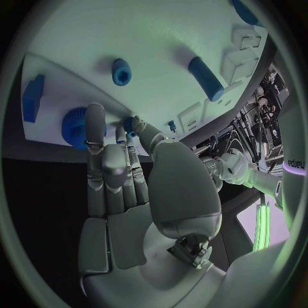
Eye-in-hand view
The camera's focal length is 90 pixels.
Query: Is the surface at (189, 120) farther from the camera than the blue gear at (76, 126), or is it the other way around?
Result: surface at (189, 120)
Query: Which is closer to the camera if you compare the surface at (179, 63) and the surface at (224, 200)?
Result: surface at (179, 63)
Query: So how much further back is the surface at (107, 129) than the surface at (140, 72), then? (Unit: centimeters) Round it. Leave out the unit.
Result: 6
